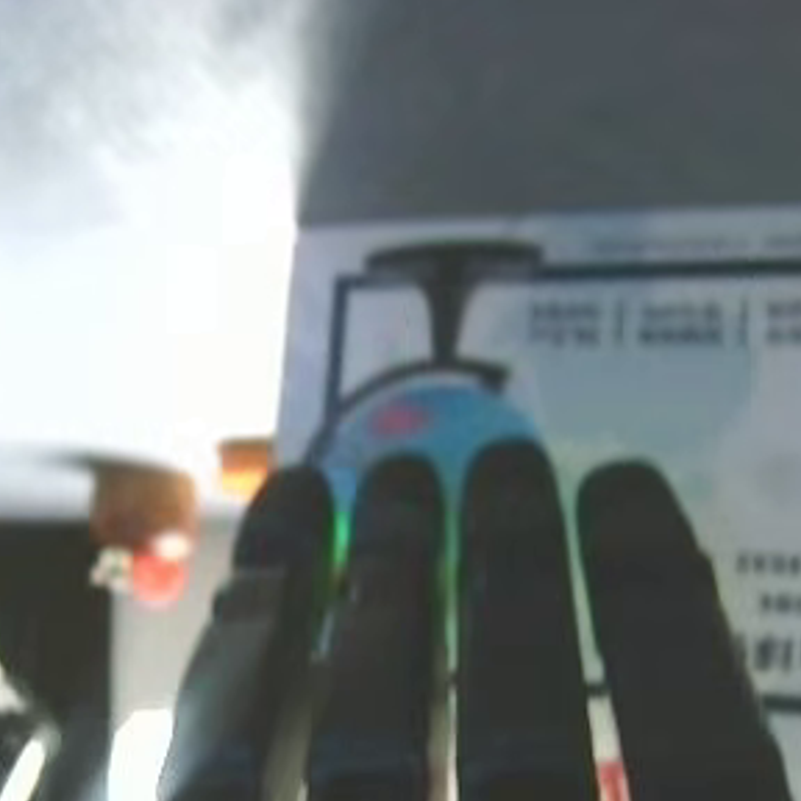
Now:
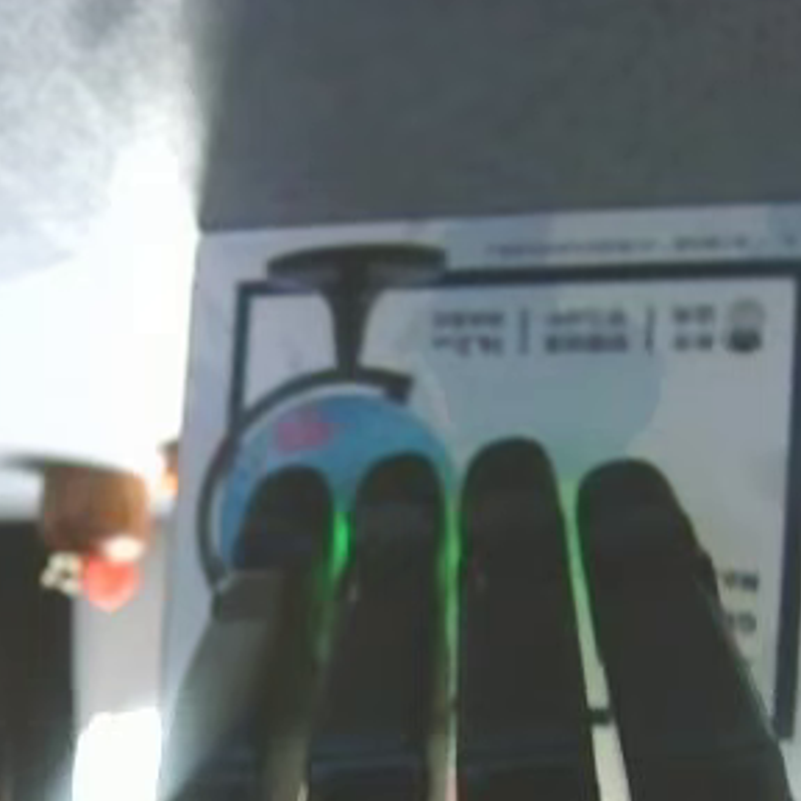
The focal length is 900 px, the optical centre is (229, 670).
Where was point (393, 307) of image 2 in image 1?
[490, 300]
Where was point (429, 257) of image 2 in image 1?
[525, 253]
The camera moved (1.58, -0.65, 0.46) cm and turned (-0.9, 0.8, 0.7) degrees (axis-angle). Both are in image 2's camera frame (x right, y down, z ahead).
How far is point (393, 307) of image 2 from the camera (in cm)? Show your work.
Same point in image 1: (490, 300)
Lens distortion: small
Corrected for the turn = (490, 300) rotated by (0.9, -0.8, -0.7) degrees = (473, 282)
Parallax in x = 473 − 393 = 80 px
Pixels from centre = 473 − 229 = 244 px
Depth = (focal length × move right − pixels from centre × move ahead) ÷ parallax = (900 × 1.58 − 244 × 0.46) ÷ 80 = (1422 − 112.24) ÷ 80 = 1309.76 ÷ 80 = 16.4 cm
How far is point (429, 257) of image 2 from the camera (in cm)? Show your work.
Same point in image 1: (525, 253)
Lens distortion: small
Corrected for the turn = (525, 253) rotated by (0.9, -0.8, -0.7) degrees = (508, 234)
Parallax in x = 508 − 429 = 79 px
Pixels from centre = 508 − 229 = 279 px
Depth = (focal length × move right − pixels from centre × move ahead) ÷ parallax = (900 × 1.58 − 279 × 0.46) ÷ 79 = (1422 − 128.34) ÷ 79 = 1293.66 ÷ 79 = 16.4 cm
